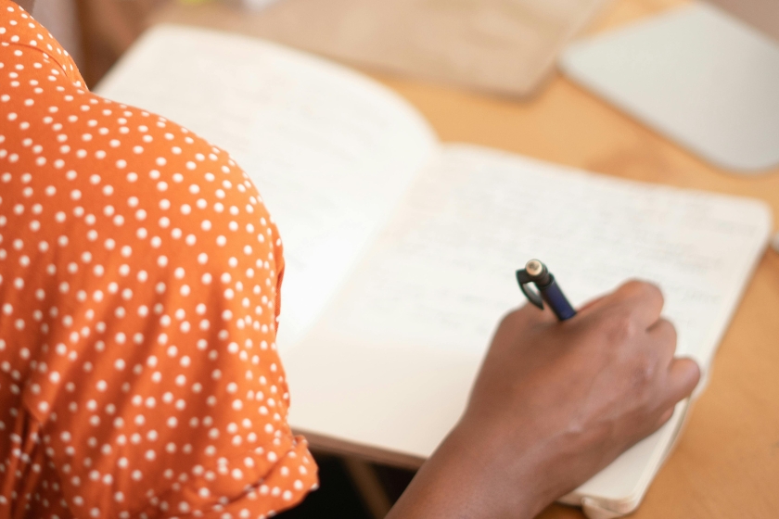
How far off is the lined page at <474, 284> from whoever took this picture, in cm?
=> 51.4 cm.
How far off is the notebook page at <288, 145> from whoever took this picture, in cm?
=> 54.8 cm.
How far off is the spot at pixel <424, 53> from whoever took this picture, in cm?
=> 67.5 cm.
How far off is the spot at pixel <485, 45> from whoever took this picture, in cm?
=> 67.8 cm.
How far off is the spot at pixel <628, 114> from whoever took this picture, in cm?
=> 62.6 cm.
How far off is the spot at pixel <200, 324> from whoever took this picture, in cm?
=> 34.8 cm.
